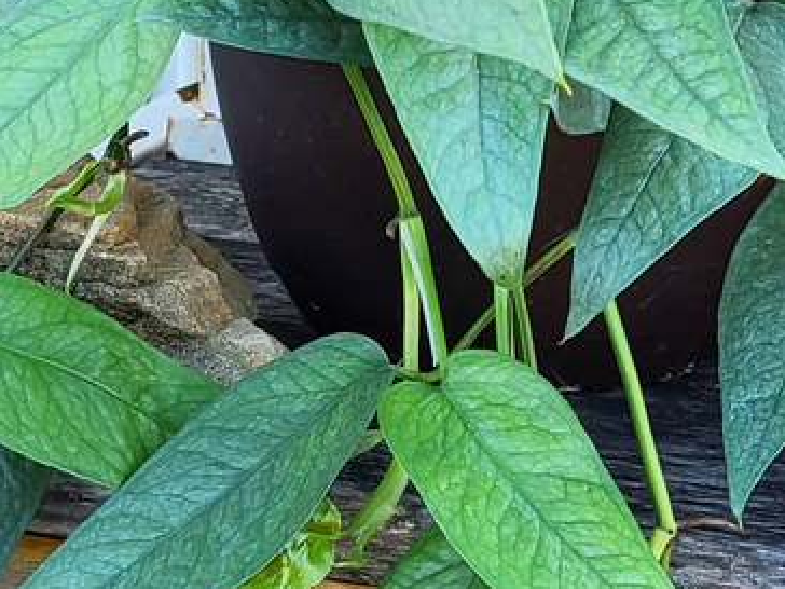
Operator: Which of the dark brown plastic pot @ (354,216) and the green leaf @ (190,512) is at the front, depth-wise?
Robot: green leaf
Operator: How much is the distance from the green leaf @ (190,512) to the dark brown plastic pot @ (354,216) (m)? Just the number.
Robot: 0.190
